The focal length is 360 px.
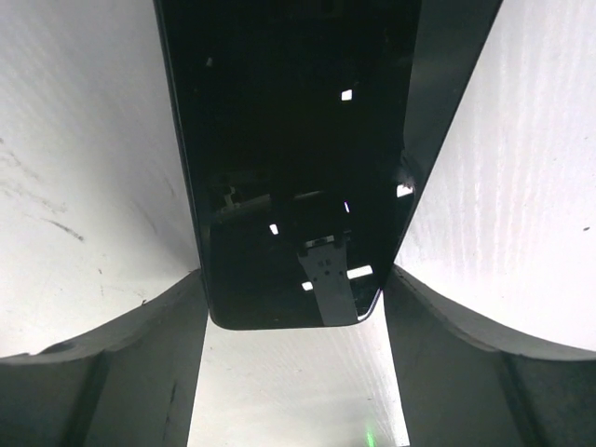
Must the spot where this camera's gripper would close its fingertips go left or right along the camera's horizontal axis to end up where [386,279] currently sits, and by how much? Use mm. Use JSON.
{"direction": "right", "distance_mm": 35}

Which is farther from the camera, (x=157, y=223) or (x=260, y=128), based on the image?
(x=157, y=223)

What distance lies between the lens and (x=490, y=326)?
0.082m

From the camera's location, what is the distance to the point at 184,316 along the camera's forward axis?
11.1 centimetres

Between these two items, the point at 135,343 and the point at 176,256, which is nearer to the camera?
the point at 135,343

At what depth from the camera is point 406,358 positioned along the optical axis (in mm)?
112

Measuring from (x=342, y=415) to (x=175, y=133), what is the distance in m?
0.292

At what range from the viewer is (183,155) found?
102mm

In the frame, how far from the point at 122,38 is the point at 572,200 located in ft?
0.494

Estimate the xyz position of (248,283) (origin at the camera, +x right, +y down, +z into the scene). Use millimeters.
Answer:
(-19, 21, 139)

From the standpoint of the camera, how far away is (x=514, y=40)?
87 mm

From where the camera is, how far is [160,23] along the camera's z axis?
80 mm

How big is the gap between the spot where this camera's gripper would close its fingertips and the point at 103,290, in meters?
0.083

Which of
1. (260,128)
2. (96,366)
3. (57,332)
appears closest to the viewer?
(96,366)

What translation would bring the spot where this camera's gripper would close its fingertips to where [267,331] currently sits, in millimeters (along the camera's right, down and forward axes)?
(-15, 36, 40)

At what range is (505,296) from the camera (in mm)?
177

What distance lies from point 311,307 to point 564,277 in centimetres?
12.0

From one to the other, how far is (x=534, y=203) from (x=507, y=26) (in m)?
0.069

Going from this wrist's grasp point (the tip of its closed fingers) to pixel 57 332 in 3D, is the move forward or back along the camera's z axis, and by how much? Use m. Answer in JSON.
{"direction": "forward", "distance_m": 0.031}

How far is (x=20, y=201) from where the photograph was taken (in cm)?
11.6

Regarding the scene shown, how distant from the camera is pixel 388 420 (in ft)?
1.083

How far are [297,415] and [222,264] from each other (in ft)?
0.737

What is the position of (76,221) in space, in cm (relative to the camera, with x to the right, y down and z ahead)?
(-7.6, -0.2, 12.4)

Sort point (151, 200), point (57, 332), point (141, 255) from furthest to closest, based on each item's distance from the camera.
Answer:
point (57, 332), point (141, 255), point (151, 200)

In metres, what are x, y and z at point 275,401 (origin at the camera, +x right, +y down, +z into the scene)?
(-0.018, 0.131, 0.273)

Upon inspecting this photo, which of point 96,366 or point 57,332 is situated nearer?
point 96,366

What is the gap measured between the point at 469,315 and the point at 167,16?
98 millimetres
